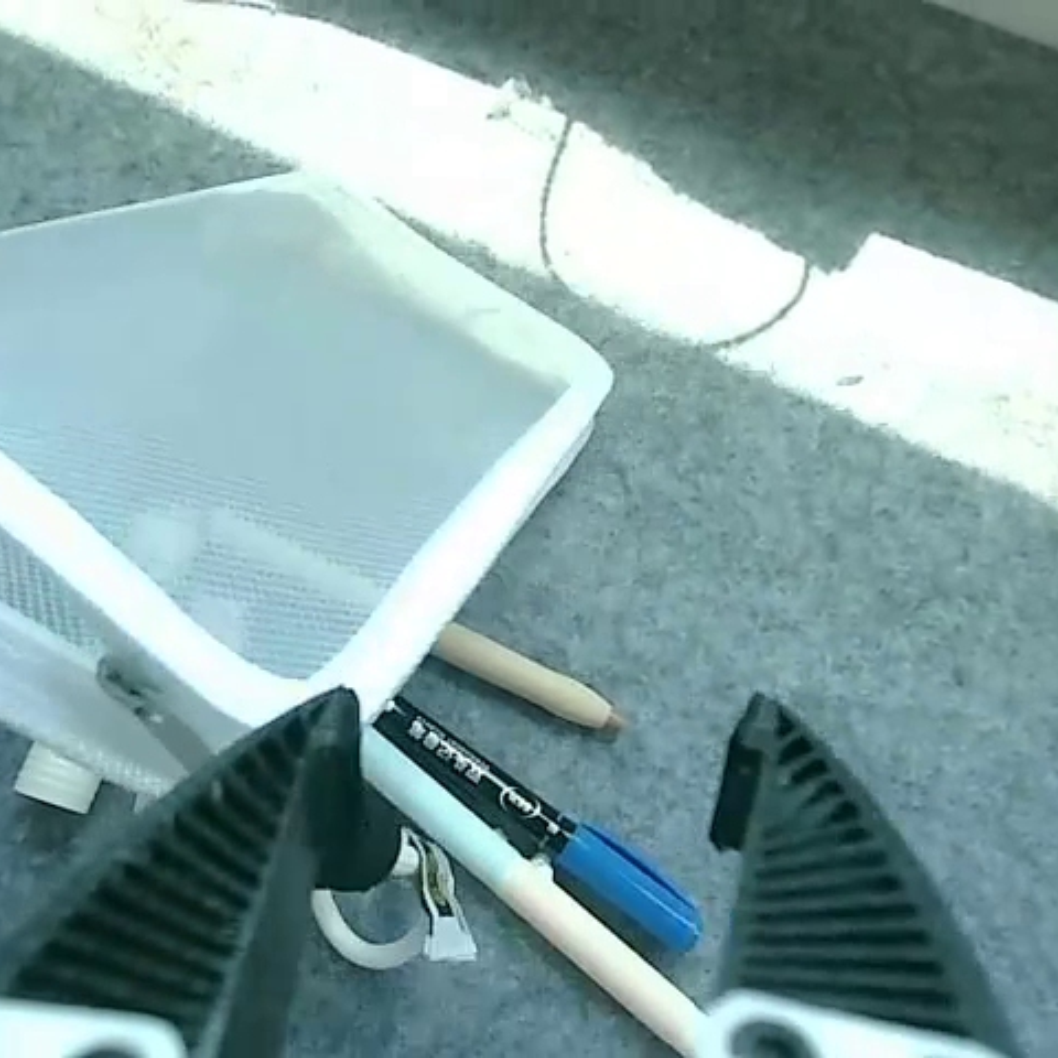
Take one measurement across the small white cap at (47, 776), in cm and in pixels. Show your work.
Actual size ≈ 2.0 cm
Edge pixels: (22, 764), (93, 800)
Apparent size = √((93 − 22)² + (800 − 764)²) = 80 px
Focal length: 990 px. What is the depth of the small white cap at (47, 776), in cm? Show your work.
Distance = focal length × actual size / apparent size = 990 × 2.0 / 80 = 24.8 cm
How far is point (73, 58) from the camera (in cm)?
35.2
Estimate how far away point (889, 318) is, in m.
0.33
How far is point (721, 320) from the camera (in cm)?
33.0
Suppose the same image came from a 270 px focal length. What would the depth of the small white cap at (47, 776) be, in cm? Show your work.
Distance = focal length × actual size / apparent size = 270 × 2.0 / 80 = 6.8 cm
